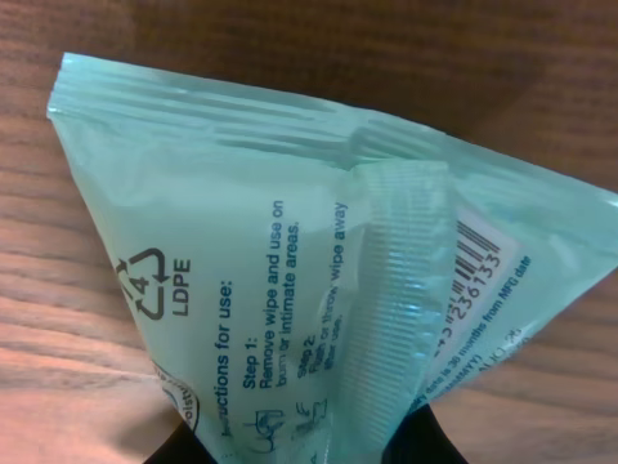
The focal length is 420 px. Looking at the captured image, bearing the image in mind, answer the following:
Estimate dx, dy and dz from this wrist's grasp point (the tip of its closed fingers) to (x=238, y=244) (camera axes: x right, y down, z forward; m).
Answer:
(-0.006, -0.032, -0.028)

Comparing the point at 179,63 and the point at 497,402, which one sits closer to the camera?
the point at 179,63

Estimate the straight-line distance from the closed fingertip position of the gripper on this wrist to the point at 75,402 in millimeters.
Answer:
57

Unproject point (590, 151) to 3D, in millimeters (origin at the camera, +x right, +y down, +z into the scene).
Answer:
(59, -17, 90)

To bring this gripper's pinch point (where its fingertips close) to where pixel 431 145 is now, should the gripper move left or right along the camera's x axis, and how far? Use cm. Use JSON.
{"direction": "right", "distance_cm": 3.0}

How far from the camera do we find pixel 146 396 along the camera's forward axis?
84 mm

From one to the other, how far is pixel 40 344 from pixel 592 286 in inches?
5.24

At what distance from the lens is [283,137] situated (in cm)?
7.8

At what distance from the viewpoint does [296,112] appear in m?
0.080

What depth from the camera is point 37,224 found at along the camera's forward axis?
3.59 inches

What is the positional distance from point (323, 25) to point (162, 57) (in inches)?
1.26

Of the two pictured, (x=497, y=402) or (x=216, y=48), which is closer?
(x=216, y=48)

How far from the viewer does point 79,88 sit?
7.4 cm

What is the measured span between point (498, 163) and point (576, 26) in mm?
29

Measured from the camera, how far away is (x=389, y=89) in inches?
3.31

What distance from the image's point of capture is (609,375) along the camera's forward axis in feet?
0.351

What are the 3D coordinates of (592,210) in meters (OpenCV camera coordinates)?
(0.059, -0.004, 0.089)

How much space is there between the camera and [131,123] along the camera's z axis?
73mm

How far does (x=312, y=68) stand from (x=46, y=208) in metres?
0.065

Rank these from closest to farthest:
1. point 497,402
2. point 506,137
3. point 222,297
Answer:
point 222,297
point 506,137
point 497,402

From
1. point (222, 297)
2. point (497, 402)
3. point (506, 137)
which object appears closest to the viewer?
point (222, 297)

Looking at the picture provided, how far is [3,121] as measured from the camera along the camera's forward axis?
0.276 feet

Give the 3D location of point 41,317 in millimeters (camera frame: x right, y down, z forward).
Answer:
(-65, 21, 98)

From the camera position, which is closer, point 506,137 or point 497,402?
point 506,137

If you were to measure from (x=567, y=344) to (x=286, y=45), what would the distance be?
9.5 cm
